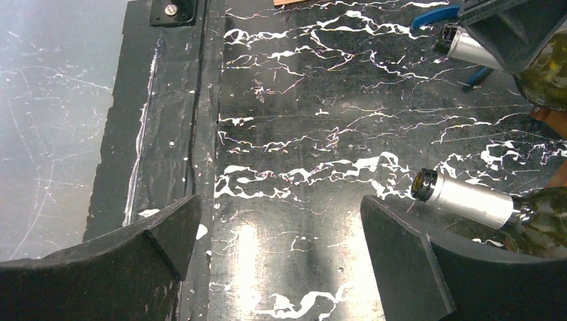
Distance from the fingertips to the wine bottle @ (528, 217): 20 cm.
